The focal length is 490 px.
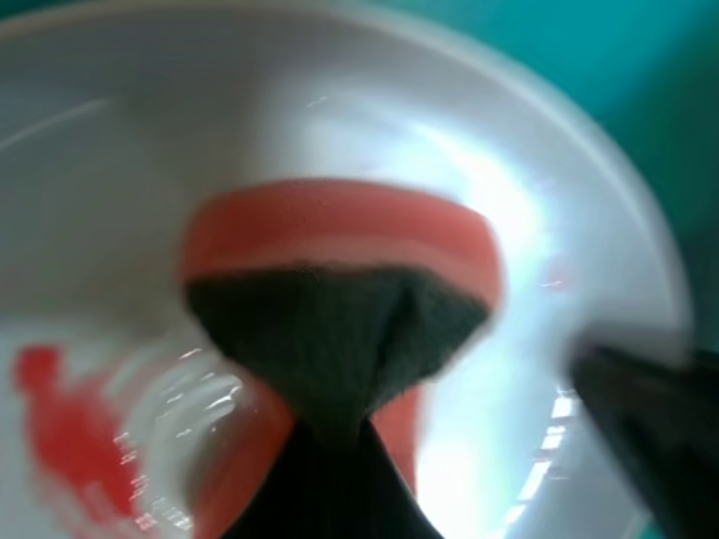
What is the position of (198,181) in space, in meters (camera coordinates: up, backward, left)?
(0.016, -0.090, 0.030)

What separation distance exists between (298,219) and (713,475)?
95 millimetres

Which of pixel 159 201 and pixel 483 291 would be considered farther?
pixel 483 291

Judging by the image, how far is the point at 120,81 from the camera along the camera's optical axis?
0.078m

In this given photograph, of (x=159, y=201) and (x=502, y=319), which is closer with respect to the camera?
(x=159, y=201)

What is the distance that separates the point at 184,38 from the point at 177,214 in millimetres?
31

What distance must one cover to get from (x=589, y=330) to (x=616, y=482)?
4.9 centimetres

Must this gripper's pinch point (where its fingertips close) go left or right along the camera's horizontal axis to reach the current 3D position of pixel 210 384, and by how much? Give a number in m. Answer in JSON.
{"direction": "left", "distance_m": 0.026}

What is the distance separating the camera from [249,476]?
0.365ft

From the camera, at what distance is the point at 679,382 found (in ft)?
0.328

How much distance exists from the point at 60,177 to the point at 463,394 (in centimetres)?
9.8

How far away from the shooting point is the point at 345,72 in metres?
0.087

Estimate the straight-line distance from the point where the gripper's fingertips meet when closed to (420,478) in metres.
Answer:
0.042

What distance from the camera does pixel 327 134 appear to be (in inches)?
3.59

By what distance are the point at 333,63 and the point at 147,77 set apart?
3.2cm

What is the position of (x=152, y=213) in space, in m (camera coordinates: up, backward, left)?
(0.011, -0.089, 0.039)

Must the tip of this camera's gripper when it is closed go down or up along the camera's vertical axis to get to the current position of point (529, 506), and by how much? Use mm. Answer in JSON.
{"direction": "down", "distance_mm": 31}

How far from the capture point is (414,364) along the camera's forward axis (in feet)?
0.363

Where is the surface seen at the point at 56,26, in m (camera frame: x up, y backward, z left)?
(0.038, -0.074, 0.048)

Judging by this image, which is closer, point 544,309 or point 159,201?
point 159,201

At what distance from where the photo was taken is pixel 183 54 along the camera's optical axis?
0.079 m

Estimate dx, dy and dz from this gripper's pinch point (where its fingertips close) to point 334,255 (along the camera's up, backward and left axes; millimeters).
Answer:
(37, -3, -2)

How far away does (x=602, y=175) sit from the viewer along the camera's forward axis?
108 millimetres

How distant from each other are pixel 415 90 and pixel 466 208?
0.027 m

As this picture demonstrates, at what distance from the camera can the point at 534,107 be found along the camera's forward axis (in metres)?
0.098
